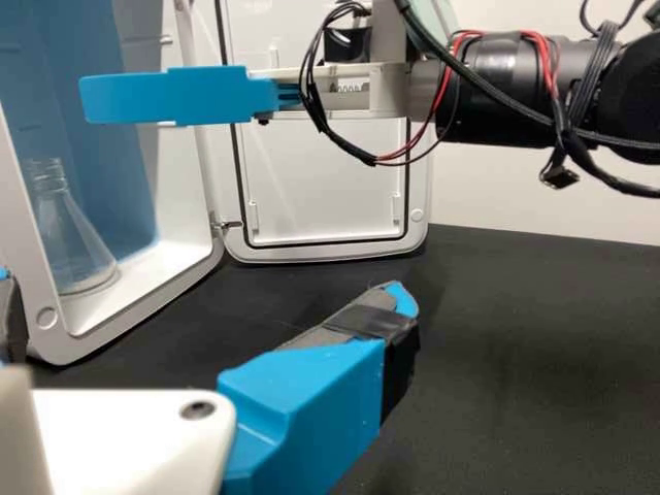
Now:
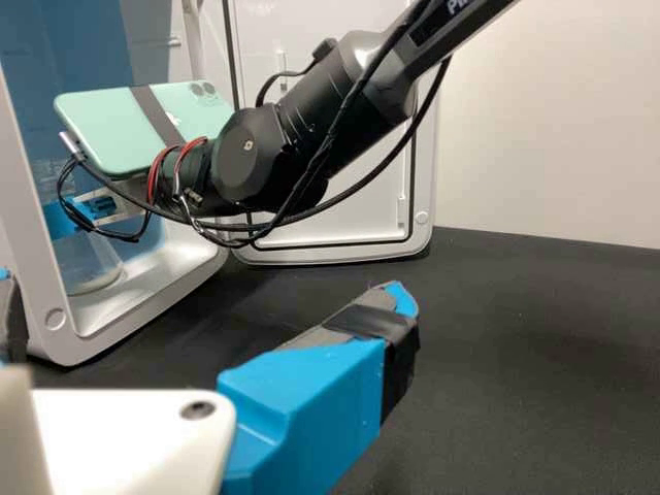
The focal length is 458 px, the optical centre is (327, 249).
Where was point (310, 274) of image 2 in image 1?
[305, 273]
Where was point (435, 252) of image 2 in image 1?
[431, 249]
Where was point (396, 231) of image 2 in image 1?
[391, 229]
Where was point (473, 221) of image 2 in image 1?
[469, 219]
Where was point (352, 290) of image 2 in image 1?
[348, 289]
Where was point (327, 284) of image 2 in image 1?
[321, 282]
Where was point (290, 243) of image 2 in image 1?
[284, 241]
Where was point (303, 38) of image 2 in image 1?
[296, 35]
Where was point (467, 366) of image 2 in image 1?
[460, 364]
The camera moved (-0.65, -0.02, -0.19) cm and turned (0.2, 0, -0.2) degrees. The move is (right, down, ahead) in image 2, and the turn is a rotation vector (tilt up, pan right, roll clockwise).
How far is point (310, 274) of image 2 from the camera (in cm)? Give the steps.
In image 1: (305, 273)
Lens distortion: small
With the camera's turn undone = (305, 273) rotated by (-0.2, 0, 0.2) degrees = (305, 275)
Disparity in x = 305 - 310 = -5 px, too small to triangulate
Depth ≈ 59.2 cm
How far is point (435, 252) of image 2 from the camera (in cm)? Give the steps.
In image 1: (431, 249)
Lens distortion: small
With the camera's turn undone = (431, 249) rotated by (-0.2, 0, 0.2) degrees = (431, 251)
Disparity in x = 431 - 435 = -4 px, too small to triangulate
Depth ≈ 64.6 cm
